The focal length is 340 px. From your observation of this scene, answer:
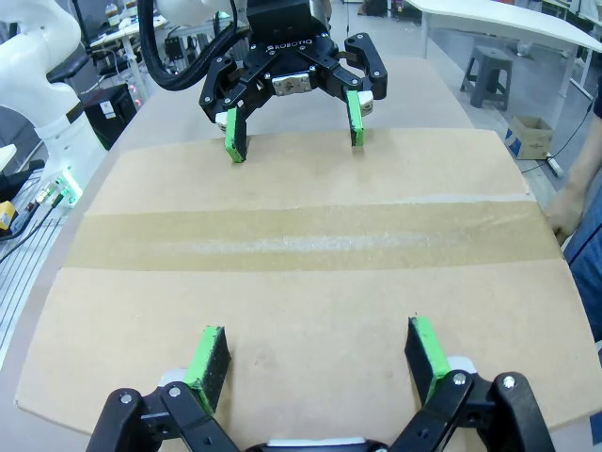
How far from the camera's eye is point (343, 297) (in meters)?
0.158

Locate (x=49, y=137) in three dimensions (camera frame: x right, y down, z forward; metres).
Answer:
(-0.489, -0.186, 0.515)

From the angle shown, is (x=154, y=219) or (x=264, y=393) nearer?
(x=264, y=393)

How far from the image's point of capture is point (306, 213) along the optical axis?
21.5 centimetres

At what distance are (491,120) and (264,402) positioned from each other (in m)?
2.317

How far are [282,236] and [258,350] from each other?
78 mm

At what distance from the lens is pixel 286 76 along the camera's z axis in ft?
0.864

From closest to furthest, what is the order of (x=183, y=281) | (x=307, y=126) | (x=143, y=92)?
(x=183, y=281)
(x=307, y=126)
(x=143, y=92)

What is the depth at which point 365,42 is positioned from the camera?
0.256 metres

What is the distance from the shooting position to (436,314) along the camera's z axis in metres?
0.148

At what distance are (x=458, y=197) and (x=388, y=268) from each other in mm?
89

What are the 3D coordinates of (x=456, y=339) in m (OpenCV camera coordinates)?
(0.070, 0.048, 0.139)

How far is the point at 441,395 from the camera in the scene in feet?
0.285

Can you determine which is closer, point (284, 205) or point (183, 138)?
point (284, 205)

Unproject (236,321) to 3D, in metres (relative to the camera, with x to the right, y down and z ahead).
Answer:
(-0.031, 0.042, 0.155)

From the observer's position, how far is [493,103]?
80.45 inches

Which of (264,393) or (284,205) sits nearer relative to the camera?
(264,393)

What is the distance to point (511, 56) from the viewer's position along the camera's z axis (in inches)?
107.61

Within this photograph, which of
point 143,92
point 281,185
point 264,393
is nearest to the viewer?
point 264,393

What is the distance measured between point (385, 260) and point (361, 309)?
0.031 metres

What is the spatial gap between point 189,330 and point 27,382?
0.356ft

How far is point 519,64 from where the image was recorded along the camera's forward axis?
2.583 meters
